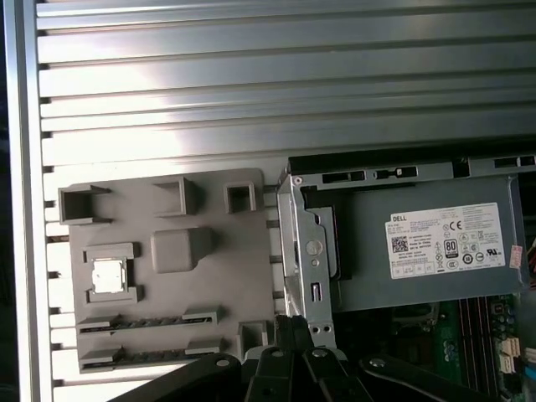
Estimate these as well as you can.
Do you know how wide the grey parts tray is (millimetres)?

217mm.

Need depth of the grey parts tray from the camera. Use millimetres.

227mm.

